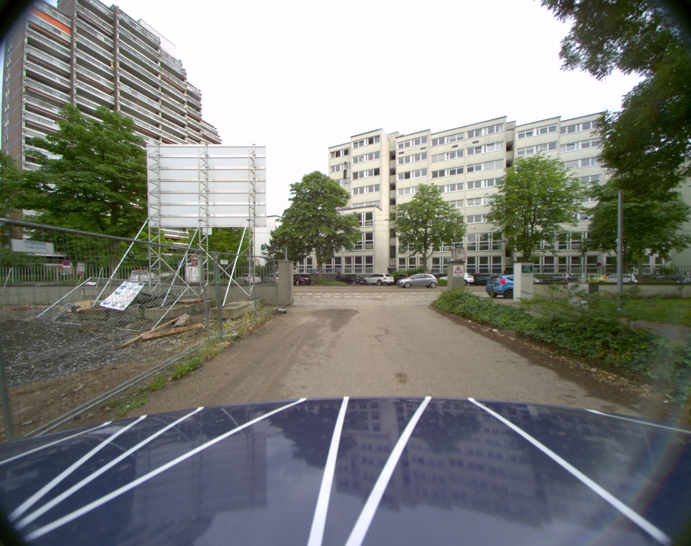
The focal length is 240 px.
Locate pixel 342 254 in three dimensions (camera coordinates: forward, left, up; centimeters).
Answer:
(4030, 80, 351)

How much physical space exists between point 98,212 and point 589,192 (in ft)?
98.0

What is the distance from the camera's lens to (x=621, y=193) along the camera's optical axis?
525cm

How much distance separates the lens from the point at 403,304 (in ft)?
40.3

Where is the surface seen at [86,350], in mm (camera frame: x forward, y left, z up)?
(5053, 5421, -1555)

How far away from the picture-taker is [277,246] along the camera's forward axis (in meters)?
34.4

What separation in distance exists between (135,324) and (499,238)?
144 ft

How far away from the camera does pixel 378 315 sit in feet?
29.5

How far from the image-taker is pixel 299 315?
29.8 feet

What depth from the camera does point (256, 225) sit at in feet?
33.5

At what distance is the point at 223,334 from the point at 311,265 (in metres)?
37.7

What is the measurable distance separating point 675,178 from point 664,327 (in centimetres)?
362

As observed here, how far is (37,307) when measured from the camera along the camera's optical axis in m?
10.5

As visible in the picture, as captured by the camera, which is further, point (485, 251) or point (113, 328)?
point (485, 251)

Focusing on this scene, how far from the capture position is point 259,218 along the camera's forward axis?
10137 millimetres

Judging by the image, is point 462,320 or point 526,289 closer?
point 462,320

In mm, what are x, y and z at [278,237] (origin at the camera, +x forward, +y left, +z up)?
(28920, 8097, 4529)

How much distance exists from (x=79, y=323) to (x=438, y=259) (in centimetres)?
4719

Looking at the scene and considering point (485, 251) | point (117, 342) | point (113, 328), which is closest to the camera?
point (117, 342)

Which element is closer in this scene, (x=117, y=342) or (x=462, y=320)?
(x=117, y=342)

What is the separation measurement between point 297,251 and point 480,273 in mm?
28228

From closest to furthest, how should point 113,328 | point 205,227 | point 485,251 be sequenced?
point 113,328
point 205,227
point 485,251

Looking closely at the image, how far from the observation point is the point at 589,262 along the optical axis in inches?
1579
